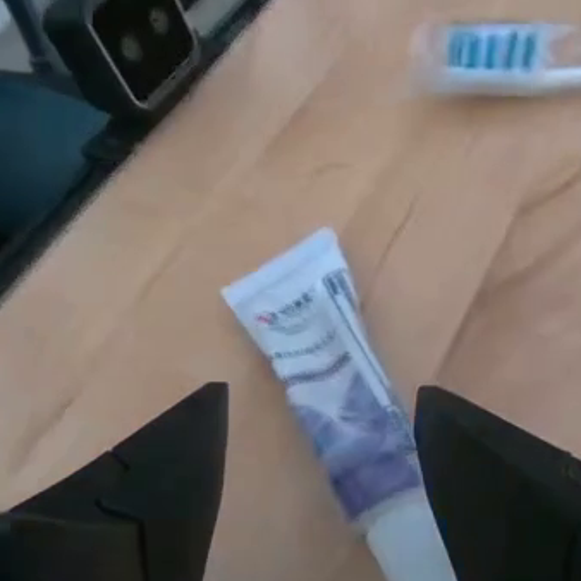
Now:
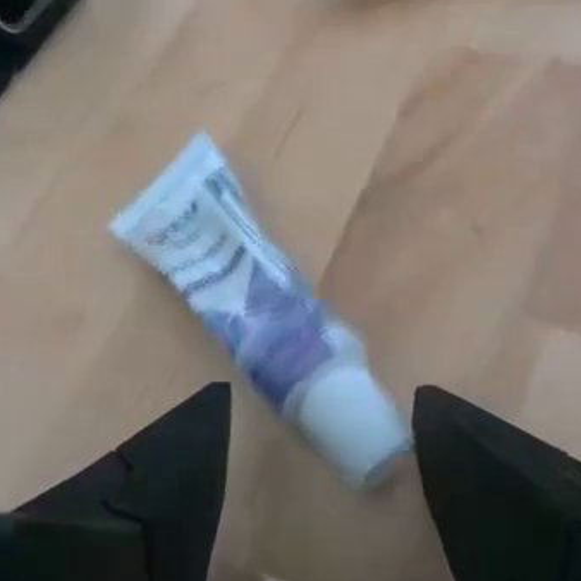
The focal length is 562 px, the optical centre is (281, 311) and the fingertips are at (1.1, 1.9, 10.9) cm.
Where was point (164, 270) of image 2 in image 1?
[267, 353]
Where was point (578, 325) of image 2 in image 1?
out of view
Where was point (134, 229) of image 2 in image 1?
[245, 303]
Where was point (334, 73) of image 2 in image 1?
[449, 170]
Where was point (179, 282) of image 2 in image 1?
[280, 370]
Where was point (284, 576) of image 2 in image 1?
out of view
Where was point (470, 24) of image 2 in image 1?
out of view
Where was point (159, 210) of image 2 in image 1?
[271, 294]
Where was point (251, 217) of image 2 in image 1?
[361, 325]
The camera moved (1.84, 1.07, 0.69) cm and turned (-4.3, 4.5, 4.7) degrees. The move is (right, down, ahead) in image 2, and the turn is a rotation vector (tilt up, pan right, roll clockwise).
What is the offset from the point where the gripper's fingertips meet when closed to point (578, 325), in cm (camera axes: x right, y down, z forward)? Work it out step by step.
In image 1: out of view, so can't triangulate
Estimated depth ≈ 11.7 cm
Right of the camera = (x - centre x) · depth / focal length = (578 - 281) · 11.7 / 562 = 6.2 cm
Down from the camera = (y - centre y) · depth / focal length = (325 - 311) · 11.7 / 562 = 0.3 cm
From the fingertips = (right, down, depth) - fingertips = (6.2, 0.3, 11.7) - (1.1, 1.9, 10.9) = (5.1, -1.6, 0.8) cm
Between the fingers? no
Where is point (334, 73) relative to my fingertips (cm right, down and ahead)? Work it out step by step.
In image 1: (449, 170)
Lens distortion: small
Without the rotation = (449, 170) rotated by (4.3, -4.5, -4.7) degrees = (391, 116)
Disparity in x = 391 - 334 = 57 px
Pixels from centre = 391 - 281 = 110 px
Depth = (focal length · move right - pixels from centre · move ahead) / disparity = (562 · 1.84 - 110 · 0.69) / 57 = (1034.08 - 75.9) / 57 = 958.18 / 57 = 16.8 cm
Right of the camera = (x - centre x) · depth / focal length = (334 - 281) · 16.8 / 562 = 1.6 cm
Down from the camera = (y - centre y) · depth / focal length = (73 - 311) · 16.8 / 562 = -7.1 cm
From the fingertips = (right, down, depth) - fingertips = (1.6, -7.1, 16.8) - (1.1, 1.9, 10.9) = (0.5, -9.0, 5.9) cm
Between the fingers? no
